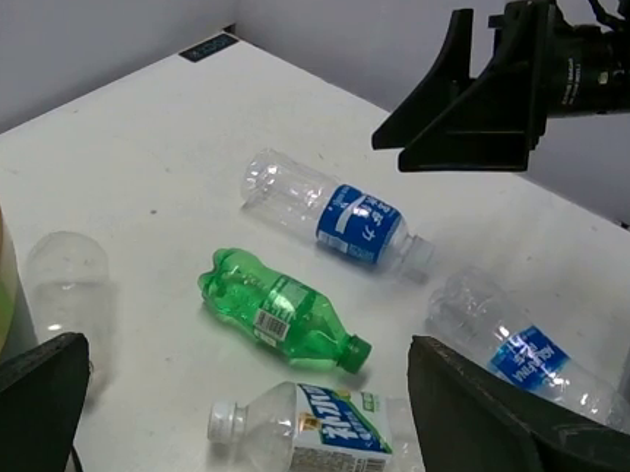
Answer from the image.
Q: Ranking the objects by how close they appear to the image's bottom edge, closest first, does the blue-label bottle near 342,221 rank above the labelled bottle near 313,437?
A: No.
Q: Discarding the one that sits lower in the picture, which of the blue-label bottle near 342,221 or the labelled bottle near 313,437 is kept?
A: The blue-label bottle.
